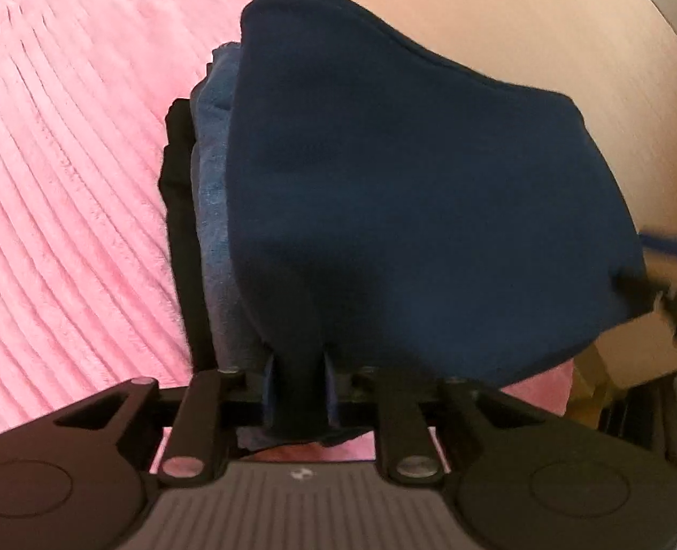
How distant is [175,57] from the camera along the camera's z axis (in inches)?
12.73

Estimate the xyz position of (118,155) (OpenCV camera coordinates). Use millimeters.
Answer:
(-175, -95, 272)

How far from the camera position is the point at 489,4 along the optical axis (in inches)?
12.90

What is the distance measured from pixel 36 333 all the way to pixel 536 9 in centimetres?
52.5

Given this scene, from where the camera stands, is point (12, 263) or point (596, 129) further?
point (596, 129)

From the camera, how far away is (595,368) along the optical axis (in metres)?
0.52

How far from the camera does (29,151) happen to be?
239mm

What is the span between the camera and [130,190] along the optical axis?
0.887ft

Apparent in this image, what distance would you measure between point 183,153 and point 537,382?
1.456ft

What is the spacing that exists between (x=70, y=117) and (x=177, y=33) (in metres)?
0.15

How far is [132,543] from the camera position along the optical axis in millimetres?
45

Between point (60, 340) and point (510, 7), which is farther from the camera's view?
point (510, 7)

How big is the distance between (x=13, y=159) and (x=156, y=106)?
0.14 m

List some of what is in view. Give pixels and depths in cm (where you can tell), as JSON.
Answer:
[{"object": "ribbed pink bedspread", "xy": [14, 156], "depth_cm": 23.2}, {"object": "folded navy garment", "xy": [416, 182]}]

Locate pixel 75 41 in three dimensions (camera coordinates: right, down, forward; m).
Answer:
(-0.257, -0.232, 0.278)

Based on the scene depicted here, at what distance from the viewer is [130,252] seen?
258 millimetres

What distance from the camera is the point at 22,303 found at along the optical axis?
209 millimetres

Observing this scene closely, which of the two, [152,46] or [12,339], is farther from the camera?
[152,46]
